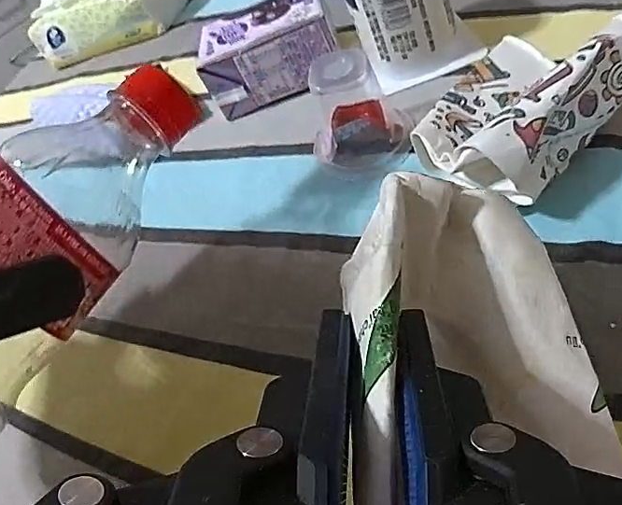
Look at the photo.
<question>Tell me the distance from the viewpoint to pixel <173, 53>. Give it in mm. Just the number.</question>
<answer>378</answer>
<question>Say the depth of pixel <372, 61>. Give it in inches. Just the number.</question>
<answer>10.1</answer>
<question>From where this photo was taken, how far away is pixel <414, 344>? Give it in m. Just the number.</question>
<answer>0.098</answer>
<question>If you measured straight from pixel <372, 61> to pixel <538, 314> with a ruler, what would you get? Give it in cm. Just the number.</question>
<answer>17.4</answer>
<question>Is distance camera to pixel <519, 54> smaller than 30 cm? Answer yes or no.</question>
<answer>Yes.</answer>
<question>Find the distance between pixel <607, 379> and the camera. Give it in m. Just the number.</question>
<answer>0.136</answer>
